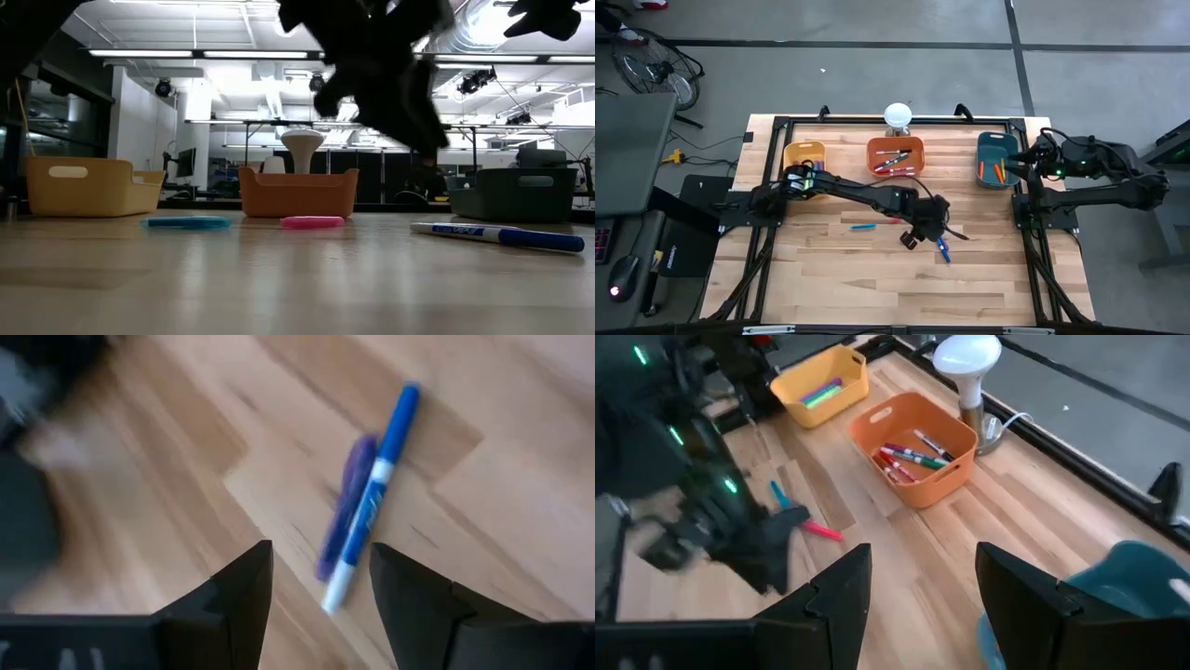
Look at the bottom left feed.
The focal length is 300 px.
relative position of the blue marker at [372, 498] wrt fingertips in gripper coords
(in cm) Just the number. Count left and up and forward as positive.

(-3.1, +0.1, +6.6)

